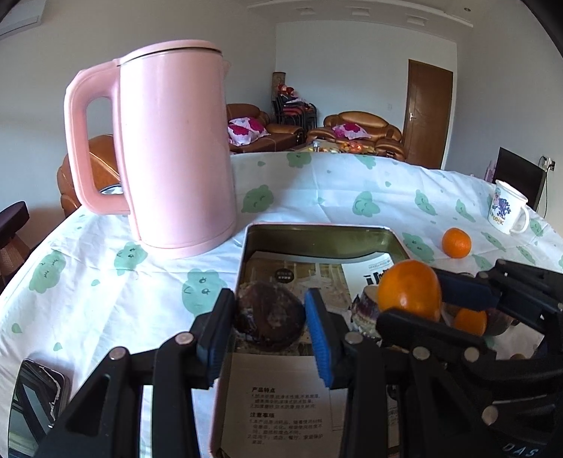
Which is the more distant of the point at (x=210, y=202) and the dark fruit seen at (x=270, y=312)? the point at (x=210, y=202)
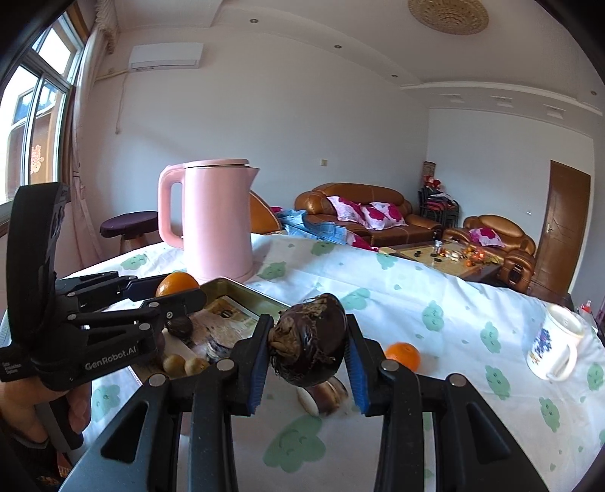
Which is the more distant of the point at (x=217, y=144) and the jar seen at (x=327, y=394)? the point at (x=217, y=144)
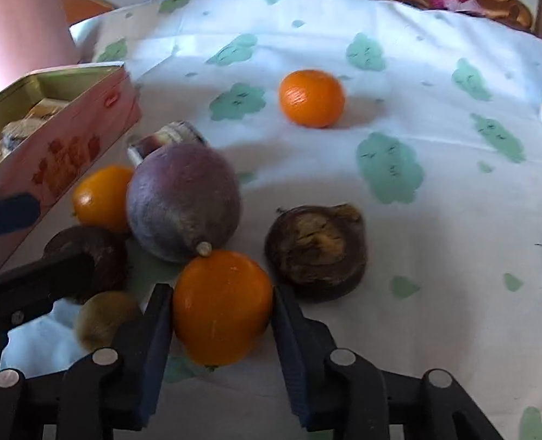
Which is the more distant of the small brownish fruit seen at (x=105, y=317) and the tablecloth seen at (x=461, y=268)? the tablecloth
